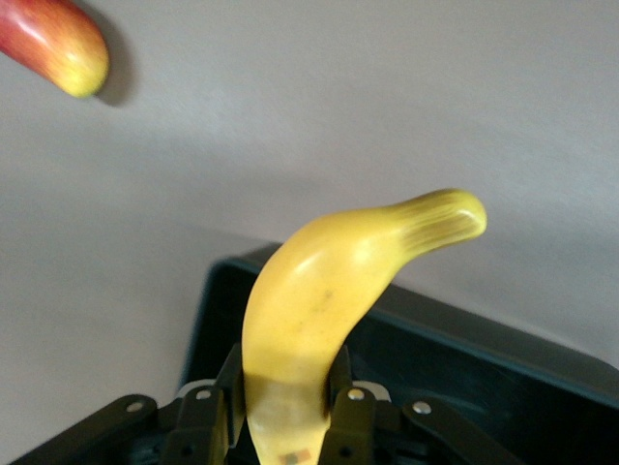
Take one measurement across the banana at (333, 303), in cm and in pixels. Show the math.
Actual size ~ 10.1 cm
Endpoints: (248, 422), (408, 200)
Size in the image = sqrt((408 - 248)**2 + (422 - 200)**2) = 274 px
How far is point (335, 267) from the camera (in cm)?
11.8
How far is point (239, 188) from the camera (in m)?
0.322
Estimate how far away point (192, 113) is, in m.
0.316
